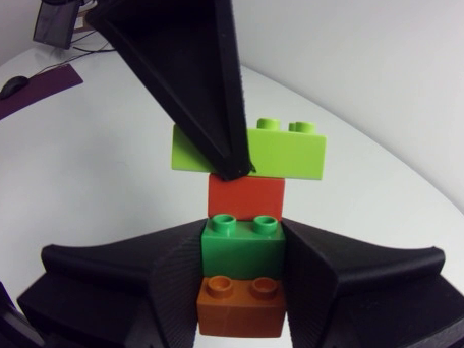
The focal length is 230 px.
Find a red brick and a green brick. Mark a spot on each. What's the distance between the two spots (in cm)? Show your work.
Red brick: pixel (247, 197), depth ≈ 9.5 cm
Green brick: pixel (242, 241), depth ≈ 8.3 cm
Gap across the image ≈ 1.5 cm
Depth gap = 9.5 − 8.3 = 1.2 cm
Straight-line distance = √(gap across the image² + depth gap²) = √(1.5² + 1.2²) = 1.9 cm
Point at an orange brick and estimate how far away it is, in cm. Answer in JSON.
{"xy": [241, 305], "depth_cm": 7.0}
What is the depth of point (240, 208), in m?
0.096
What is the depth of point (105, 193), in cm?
29.0
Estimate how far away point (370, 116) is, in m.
0.582
